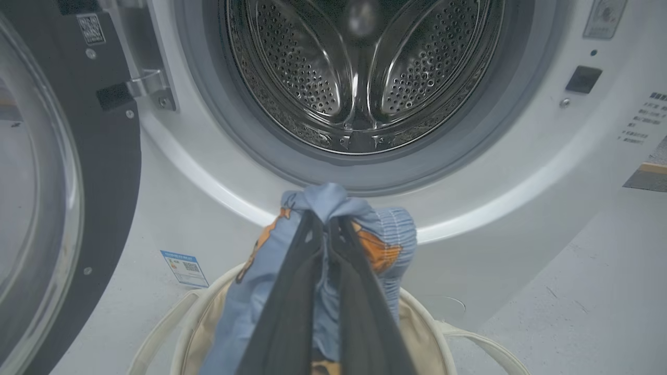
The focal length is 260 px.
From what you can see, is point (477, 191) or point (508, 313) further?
point (508, 313)

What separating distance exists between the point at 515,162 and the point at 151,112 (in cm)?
41.1

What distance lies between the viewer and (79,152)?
196mm

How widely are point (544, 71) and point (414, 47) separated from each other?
1.205 ft

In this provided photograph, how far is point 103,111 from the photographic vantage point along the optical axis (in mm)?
210

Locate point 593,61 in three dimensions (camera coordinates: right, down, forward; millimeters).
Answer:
(229, -107, 206)

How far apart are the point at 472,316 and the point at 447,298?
0.086 m

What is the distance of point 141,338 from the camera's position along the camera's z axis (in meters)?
0.469

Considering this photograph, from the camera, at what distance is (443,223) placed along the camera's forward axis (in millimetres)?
341

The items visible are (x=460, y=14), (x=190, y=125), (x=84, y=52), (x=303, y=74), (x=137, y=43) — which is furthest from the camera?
(x=303, y=74)

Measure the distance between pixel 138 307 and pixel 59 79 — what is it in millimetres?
515

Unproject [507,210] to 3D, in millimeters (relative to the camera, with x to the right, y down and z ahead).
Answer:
(209, 31, 297)

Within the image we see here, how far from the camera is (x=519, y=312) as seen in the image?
560 millimetres

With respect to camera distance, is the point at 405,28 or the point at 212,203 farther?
the point at 405,28

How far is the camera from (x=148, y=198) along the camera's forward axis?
36.3cm

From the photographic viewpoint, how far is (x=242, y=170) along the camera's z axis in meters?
0.335

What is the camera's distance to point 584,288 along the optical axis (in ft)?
2.020

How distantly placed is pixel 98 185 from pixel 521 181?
427 mm

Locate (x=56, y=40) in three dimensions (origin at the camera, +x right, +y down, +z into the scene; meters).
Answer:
(-0.189, -0.100, 0.164)

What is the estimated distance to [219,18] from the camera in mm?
256

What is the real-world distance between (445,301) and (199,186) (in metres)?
0.431

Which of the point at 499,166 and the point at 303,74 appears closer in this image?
the point at 499,166

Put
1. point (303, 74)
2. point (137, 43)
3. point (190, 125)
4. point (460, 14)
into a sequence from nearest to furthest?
1. point (137, 43)
2. point (190, 125)
3. point (460, 14)
4. point (303, 74)
